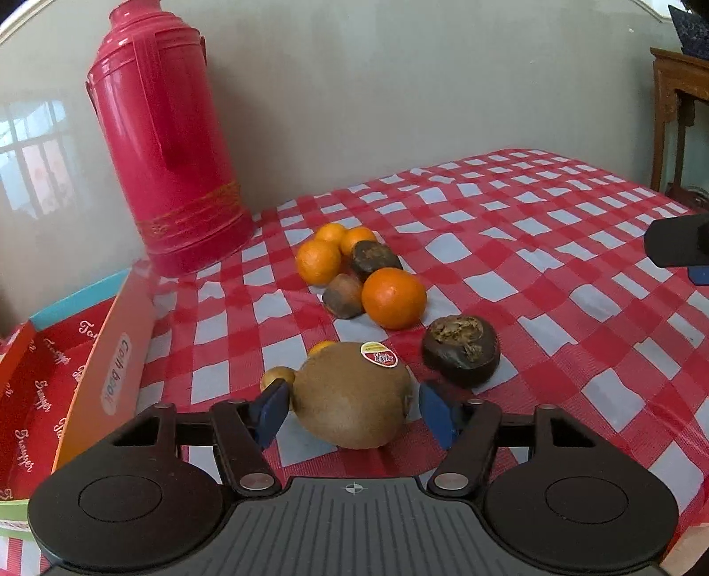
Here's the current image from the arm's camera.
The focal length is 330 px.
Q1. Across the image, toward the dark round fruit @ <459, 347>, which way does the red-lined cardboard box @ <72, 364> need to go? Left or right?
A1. Right

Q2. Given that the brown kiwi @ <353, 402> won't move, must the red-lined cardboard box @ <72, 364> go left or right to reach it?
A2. Right

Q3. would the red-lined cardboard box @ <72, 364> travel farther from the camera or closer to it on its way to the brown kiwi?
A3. Closer

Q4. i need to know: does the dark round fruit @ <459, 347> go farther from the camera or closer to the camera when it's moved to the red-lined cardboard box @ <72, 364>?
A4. Farther

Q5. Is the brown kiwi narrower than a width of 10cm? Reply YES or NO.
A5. YES

